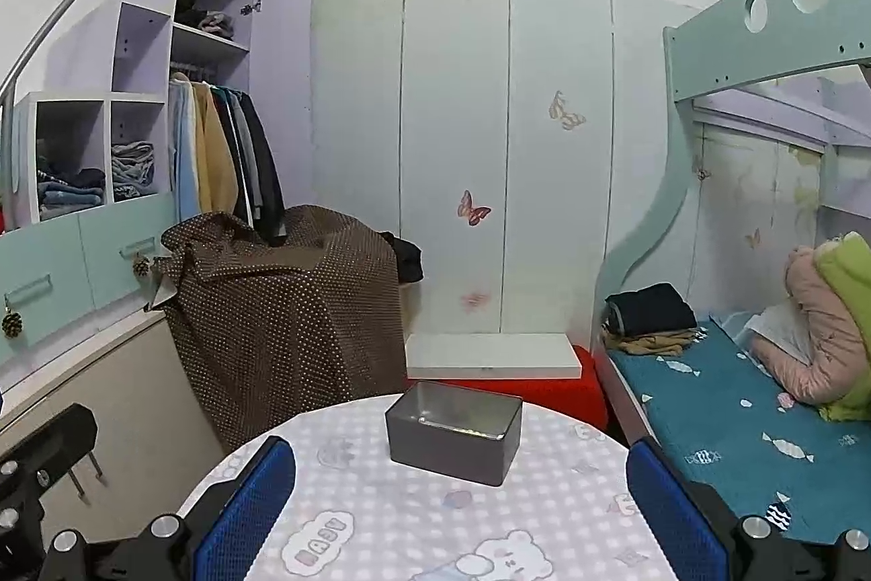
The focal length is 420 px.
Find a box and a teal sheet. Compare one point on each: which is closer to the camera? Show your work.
Box: at (453, 438), depth ≈ 44.1 cm
Teal sheet: at (796, 425), depth ≈ 88.6 cm
Compare the depths: 44.1 < 88.6
Answer: box
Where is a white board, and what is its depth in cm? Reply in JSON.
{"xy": [494, 368], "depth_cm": 139.6}
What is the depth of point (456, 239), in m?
1.562
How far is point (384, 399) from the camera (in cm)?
62.6
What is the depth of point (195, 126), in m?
0.938
